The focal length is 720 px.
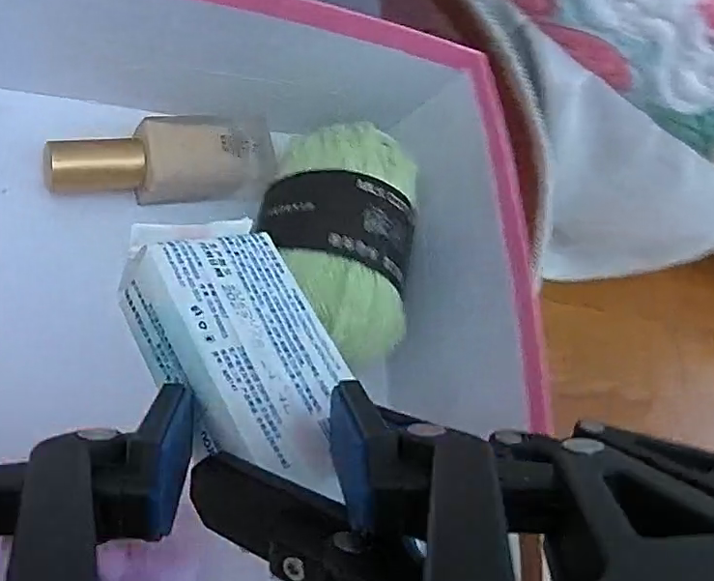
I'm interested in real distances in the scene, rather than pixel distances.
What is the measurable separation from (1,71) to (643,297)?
0.501 meters

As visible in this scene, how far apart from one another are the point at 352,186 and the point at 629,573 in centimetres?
26.7

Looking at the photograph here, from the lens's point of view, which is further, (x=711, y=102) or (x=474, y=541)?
(x=711, y=102)

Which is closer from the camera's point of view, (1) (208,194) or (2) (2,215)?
(2) (2,215)

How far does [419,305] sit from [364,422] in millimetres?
241

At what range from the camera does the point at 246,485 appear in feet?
0.451

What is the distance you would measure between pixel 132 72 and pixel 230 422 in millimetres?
224

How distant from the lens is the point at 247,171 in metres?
0.344

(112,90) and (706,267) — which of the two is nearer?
(112,90)

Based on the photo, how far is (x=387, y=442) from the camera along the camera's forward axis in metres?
0.119

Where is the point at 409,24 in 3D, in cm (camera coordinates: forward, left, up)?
(36.5, -3.0, 14.0)

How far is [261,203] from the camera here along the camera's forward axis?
0.362 m

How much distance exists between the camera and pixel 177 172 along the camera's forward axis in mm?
323

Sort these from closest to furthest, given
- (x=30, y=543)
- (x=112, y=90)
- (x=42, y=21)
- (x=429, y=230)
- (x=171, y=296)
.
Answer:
(x=30, y=543), (x=171, y=296), (x=42, y=21), (x=112, y=90), (x=429, y=230)

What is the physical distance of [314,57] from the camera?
0.321m

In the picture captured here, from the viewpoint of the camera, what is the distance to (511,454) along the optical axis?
0.360 feet

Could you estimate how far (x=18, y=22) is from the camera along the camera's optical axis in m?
0.269

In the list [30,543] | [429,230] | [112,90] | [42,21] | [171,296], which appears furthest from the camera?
[429,230]

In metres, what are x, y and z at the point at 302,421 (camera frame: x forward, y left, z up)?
(0.160, 0.012, -0.029)

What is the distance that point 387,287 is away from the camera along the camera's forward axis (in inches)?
12.61

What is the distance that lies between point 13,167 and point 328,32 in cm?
16.1

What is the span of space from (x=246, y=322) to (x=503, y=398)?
17.4 cm

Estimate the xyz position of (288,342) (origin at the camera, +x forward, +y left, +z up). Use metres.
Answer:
(0.170, 0.016, -0.012)
